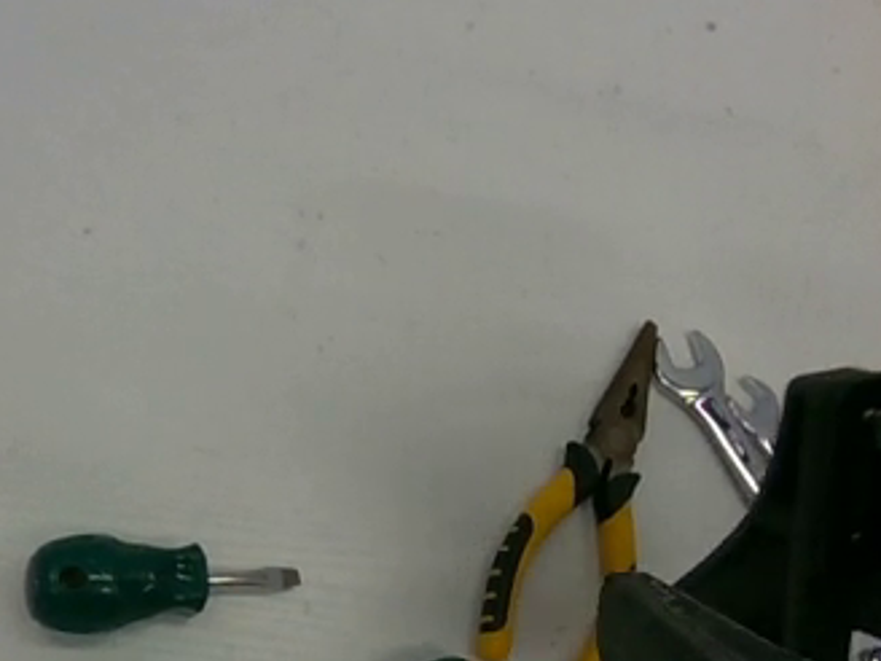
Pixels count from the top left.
Q1. With y measured downward from the top of the image, whose center has the higher y number, the yellow pliers at (x=597, y=471) or the green screwdriver at (x=95, y=584)?
A1. The green screwdriver

Q2. Would turning the camera to the right make the green screwdriver at (x=95, y=584) drift toward the edge of the frame?
A2. Yes

Q3. To shrink the gap between the green screwdriver at (x=95, y=584) and the yellow pliers at (x=597, y=471), which way in the picture should the green screwdriver at (x=95, y=584) be slid, left or right?
A3. Right

